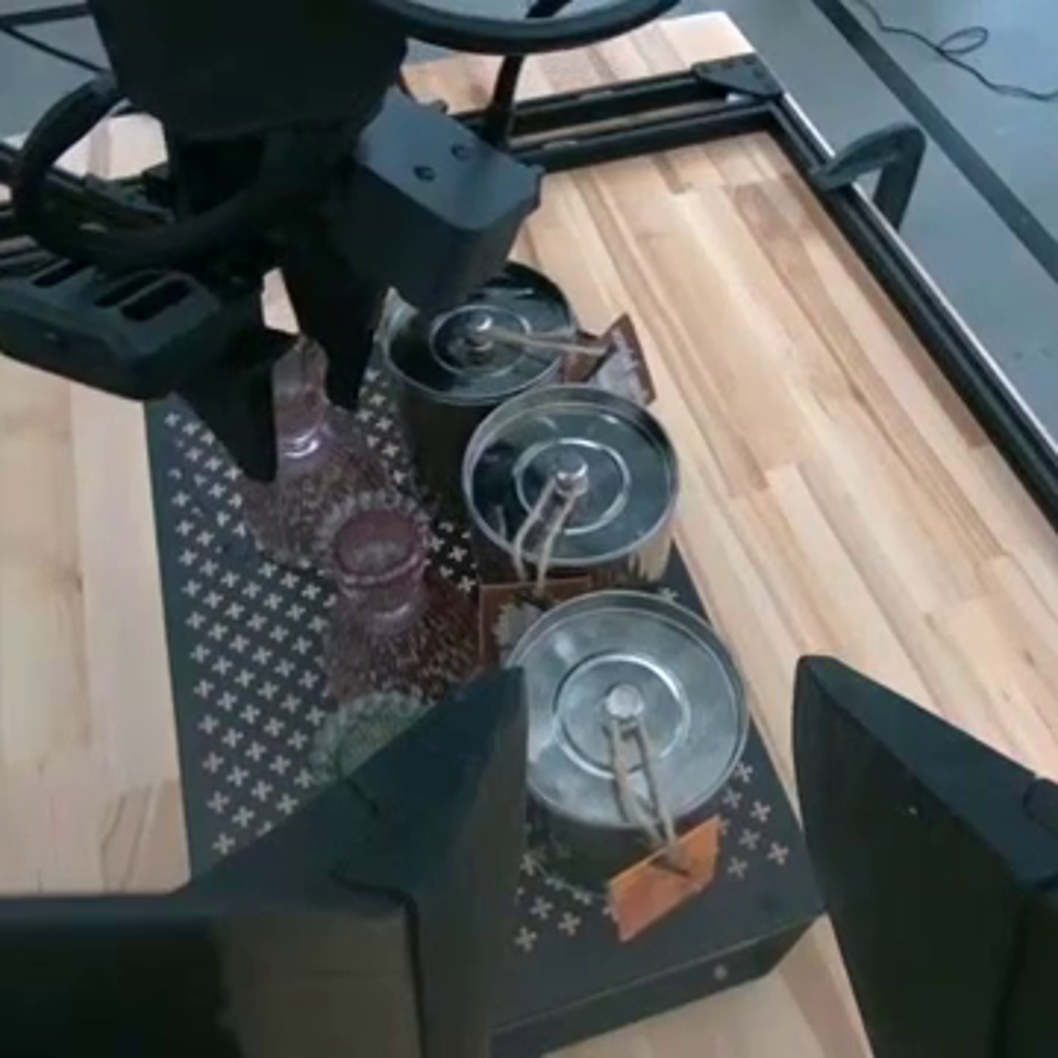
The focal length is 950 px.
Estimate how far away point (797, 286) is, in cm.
70.5
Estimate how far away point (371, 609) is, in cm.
33.8
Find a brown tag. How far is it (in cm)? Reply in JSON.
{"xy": [650, 886], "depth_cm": 27.7}
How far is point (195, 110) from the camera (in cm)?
21.0
